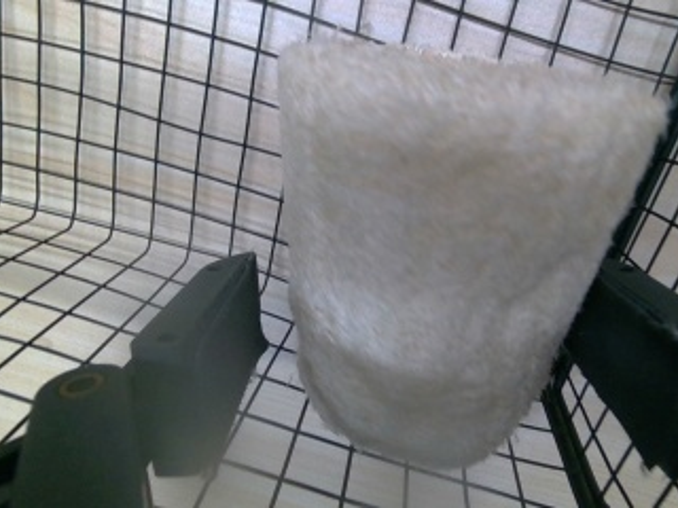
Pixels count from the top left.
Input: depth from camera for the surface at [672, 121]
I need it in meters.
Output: Roughly 0.111 m.
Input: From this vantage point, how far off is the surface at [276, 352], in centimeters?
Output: Roughly 16.0 cm.
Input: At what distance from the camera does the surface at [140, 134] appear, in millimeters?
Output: Roughly 145 mm.
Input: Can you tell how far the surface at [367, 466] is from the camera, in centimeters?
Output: Roughly 17.0 cm.
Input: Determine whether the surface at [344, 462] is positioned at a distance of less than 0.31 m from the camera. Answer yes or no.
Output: Yes.
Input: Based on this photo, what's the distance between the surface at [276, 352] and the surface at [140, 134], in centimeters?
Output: Roughly 8.2 cm.
